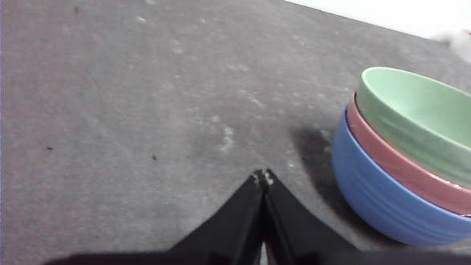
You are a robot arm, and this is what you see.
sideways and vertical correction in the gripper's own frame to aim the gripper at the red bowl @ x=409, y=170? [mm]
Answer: 100 to the right, then 55 down
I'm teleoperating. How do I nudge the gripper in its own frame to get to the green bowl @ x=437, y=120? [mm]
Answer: 172 to the right, then 66 down, then 218 forward
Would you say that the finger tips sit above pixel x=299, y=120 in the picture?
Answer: no
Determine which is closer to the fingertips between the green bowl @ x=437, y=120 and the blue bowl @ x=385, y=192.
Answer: blue bowl
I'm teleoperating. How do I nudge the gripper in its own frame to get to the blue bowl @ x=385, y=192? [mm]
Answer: 89 to the right, then 78 down, then 111 forward
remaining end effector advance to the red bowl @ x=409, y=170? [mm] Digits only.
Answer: 103
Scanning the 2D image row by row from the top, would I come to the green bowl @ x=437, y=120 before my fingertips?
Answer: yes
